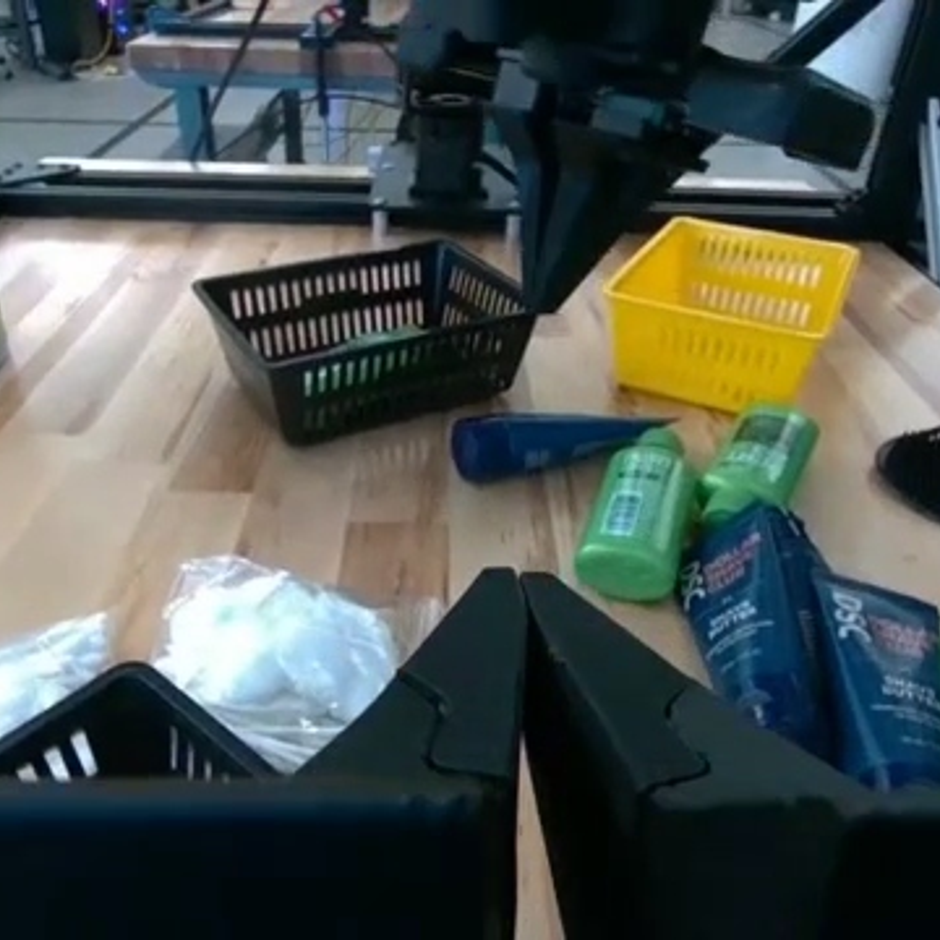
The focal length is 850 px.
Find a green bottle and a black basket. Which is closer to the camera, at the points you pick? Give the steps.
Green bottle: pixel (641, 510), depth ≈ 33.1 cm
Black basket: pixel (317, 317), depth ≈ 47.5 cm
Compare the depths: 33.1 < 47.5
Closer to the camera: green bottle
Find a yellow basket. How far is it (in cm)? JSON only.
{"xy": [706, 338], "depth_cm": 42.7}
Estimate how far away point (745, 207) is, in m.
0.703
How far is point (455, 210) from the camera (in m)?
0.672
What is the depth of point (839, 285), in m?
0.453
